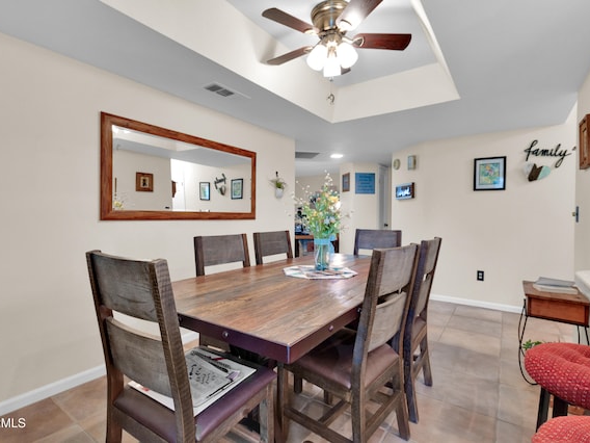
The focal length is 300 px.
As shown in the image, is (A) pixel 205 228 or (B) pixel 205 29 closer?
(B) pixel 205 29

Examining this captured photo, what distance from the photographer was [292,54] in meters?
2.00

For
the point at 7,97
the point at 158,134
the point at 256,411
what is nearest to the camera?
the point at 256,411

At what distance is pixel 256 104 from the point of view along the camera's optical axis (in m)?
2.77

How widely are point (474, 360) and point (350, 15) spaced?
2.57 m

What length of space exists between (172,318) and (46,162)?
5.72 feet

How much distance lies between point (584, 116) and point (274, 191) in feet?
9.29

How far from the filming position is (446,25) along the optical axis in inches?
68.6

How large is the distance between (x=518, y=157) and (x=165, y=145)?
3.89 metres

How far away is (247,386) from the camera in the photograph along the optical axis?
1.07 metres

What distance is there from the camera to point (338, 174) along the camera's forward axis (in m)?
7.42

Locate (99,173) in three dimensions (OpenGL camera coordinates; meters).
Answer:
(-1.40, 0.34, -2.09)

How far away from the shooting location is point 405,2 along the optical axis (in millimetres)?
2029

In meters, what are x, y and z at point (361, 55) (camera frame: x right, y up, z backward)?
(0.58, 1.46, -2.67)

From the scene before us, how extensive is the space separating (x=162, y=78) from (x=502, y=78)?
2603mm

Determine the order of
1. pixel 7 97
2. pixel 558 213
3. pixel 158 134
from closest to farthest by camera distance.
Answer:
pixel 7 97, pixel 158 134, pixel 558 213

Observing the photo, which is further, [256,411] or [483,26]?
[483,26]

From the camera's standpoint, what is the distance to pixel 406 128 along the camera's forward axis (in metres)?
3.60

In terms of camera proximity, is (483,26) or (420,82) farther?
(420,82)

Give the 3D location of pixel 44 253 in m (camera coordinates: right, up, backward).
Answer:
(-1.59, -0.20, -1.84)

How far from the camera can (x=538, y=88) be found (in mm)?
2545

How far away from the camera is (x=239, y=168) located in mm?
3292

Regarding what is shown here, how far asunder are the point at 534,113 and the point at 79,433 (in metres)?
4.43
